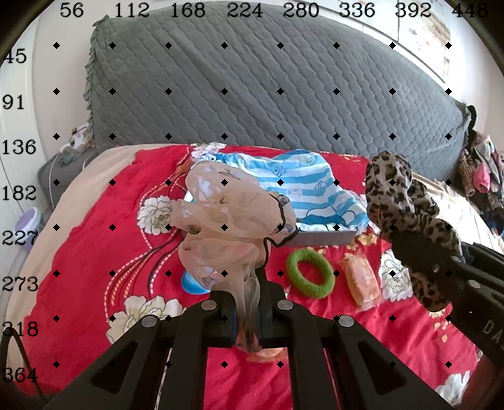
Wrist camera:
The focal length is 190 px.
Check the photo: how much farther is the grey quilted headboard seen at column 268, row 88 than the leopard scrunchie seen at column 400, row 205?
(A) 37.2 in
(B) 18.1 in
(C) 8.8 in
(B) 18.1 in

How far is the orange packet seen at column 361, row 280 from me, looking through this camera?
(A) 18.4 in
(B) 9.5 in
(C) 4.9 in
(B) 9.5 in

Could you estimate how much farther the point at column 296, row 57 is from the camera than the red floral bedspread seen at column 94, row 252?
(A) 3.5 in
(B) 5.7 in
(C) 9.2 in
(C) 9.2 in

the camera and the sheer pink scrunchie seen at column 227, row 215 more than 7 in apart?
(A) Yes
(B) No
(B) No

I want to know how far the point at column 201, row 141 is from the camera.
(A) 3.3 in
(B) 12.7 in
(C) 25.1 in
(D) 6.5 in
(C) 25.1 in

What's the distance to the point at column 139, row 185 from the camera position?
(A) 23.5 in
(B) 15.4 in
(B) 15.4 in

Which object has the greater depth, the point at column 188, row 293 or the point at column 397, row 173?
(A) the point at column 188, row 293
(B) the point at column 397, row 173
(A) the point at column 188, row 293

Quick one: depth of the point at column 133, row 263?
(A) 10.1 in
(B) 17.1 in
(A) 10.1 in

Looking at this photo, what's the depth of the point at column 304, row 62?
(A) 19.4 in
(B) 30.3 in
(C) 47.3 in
(A) 19.4 in

